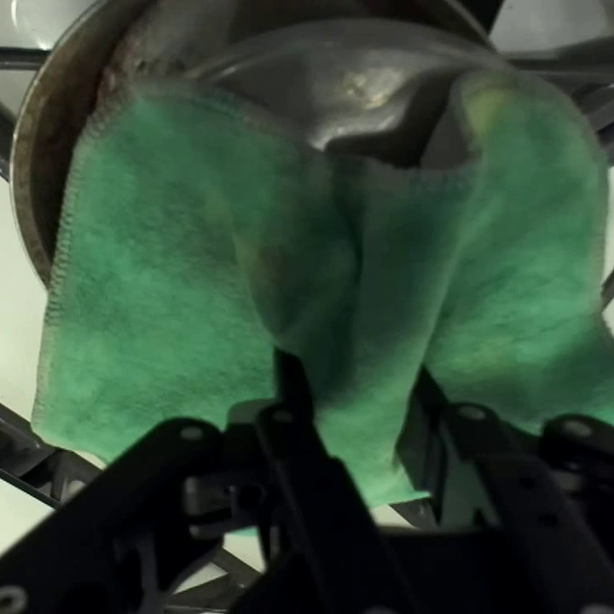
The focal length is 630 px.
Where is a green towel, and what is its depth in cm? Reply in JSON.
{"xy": [251, 244], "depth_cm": 14.0}
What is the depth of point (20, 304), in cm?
35.7
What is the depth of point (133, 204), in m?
0.14
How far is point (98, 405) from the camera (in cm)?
16.8
